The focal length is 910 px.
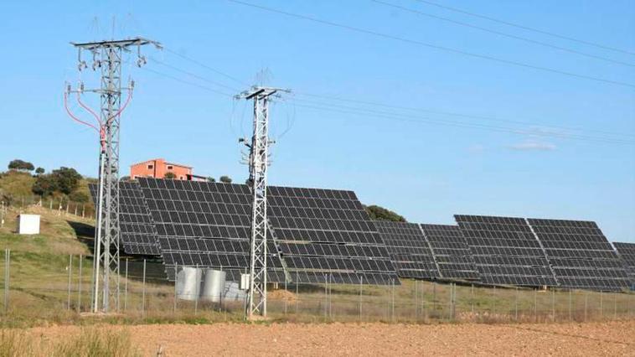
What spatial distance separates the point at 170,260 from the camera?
43000mm

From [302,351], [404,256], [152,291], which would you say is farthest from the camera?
[404,256]

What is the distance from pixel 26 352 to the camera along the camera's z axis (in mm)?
16516

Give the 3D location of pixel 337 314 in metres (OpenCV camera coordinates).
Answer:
(0.82, 5.70, 38.03)

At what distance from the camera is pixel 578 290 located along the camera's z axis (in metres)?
61.2

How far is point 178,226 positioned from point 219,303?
29.1 ft

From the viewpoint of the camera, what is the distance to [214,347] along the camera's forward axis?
86.3 ft

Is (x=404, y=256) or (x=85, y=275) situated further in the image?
(x=404, y=256)

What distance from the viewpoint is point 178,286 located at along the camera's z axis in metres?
40.8

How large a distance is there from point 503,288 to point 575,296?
460 cm

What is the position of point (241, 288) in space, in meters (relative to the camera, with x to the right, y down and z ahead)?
(-3.00, 4.36, 35.94)

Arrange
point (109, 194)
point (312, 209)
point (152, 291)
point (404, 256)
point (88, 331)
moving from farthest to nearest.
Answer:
point (404, 256)
point (312, 209)
point (152, 291)
point (109, 194)
point (88, 331)

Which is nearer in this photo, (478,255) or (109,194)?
(109,194)

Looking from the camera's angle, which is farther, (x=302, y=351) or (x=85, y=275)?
(x=85, y=275)

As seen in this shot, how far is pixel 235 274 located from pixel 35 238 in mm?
21989

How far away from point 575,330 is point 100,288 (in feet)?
64.5

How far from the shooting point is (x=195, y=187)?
50062mm

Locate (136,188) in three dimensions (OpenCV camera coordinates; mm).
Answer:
(-11809, 630, 59406)

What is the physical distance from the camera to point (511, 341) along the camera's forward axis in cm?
3134

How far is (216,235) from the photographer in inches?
1815

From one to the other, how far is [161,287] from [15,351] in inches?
1163

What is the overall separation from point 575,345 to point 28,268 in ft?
105

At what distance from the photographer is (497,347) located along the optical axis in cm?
2912
